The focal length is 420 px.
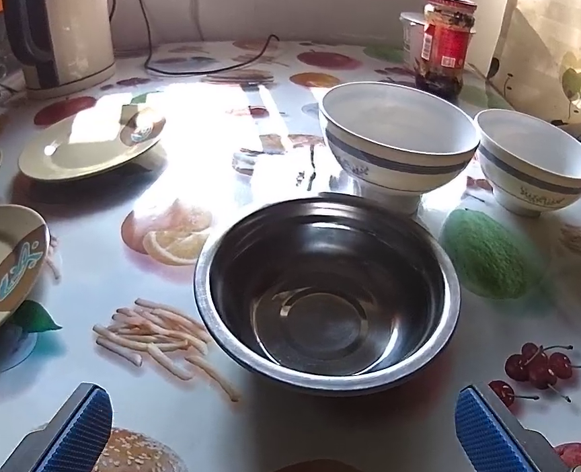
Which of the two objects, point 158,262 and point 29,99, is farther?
point 29,99

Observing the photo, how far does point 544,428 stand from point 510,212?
190mm

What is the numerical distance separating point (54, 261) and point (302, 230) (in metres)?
0.170

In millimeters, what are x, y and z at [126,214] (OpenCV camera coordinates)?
(-121, -17, 289)

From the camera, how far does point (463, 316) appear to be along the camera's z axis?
0.225m

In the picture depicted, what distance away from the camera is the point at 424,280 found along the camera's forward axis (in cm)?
20.9

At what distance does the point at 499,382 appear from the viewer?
0.190m

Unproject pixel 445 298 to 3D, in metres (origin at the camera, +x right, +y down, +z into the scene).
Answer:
(0.075, 0.029, 0.188)

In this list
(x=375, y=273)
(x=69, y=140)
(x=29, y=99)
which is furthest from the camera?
(x=29, y=99)

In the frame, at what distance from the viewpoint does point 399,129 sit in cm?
30.3

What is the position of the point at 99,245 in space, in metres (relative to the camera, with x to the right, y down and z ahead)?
(-0.131, 0.005, 0.262)

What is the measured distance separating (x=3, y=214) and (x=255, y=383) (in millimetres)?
244

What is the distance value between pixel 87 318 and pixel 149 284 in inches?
1.72

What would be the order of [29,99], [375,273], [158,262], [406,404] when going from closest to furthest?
[406,404]
[375,273]
[158,262]
[29,99]

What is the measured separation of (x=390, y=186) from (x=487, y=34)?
2.007 feet

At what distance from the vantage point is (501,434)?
0.078 metres

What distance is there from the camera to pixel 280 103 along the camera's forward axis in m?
0.446

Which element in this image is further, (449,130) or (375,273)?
(449,130)

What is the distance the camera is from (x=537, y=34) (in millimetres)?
518

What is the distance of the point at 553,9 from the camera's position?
1.558ft

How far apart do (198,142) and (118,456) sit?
28.7 cm

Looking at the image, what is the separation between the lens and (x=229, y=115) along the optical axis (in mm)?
417

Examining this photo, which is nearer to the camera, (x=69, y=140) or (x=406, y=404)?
(x=406, y=404)
